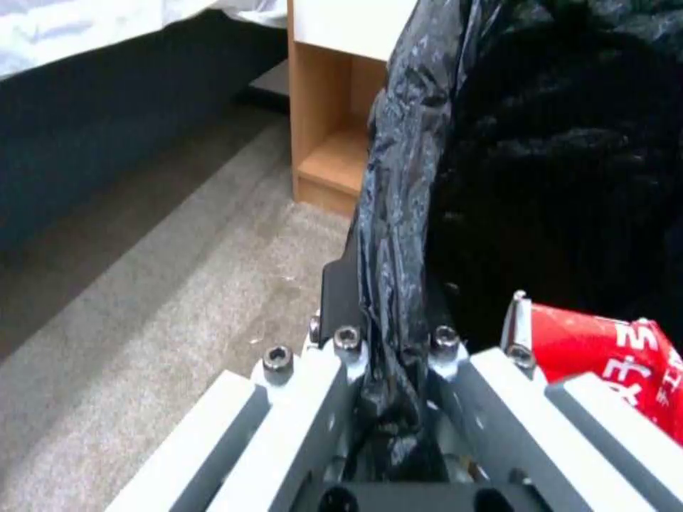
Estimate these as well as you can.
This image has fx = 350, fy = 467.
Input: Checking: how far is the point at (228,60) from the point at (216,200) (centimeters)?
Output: 25.4 cm
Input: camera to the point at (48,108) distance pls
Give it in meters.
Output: 0.395 m
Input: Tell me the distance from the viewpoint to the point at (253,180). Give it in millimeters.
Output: 862 mm
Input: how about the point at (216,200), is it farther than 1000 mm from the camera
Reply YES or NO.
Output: NO
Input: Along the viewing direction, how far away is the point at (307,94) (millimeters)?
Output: 738 mm
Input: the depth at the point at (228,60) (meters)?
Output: 0.644 m
